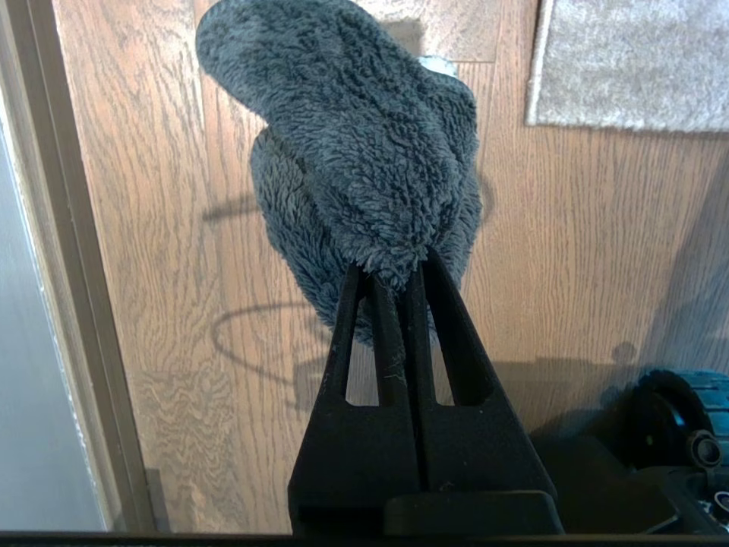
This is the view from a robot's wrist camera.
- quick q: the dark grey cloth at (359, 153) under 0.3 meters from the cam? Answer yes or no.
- yes
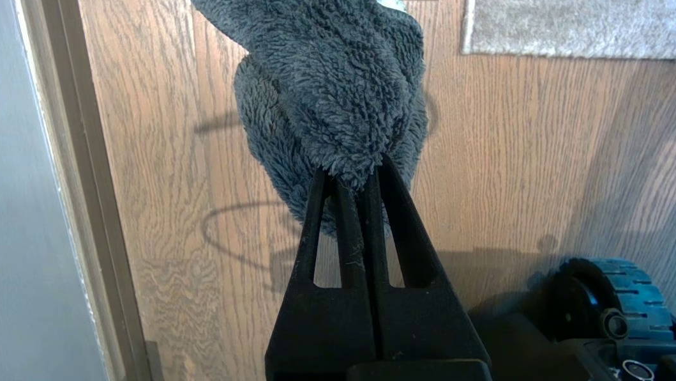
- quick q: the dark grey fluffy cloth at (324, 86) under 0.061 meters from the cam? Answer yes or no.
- no
